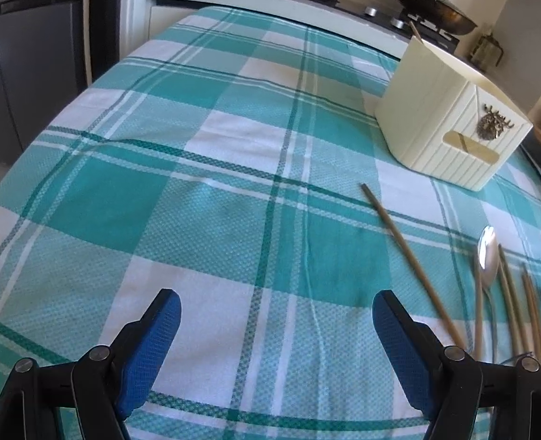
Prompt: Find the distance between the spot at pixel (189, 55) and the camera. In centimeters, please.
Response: 34.8 cm

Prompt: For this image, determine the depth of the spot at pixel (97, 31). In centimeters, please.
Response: 52.8 cm

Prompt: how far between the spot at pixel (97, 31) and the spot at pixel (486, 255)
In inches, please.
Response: 34.8 in

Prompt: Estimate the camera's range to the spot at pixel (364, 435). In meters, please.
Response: 0.128 m

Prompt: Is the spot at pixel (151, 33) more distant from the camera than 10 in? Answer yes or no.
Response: yes

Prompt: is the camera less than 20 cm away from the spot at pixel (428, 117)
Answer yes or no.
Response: no

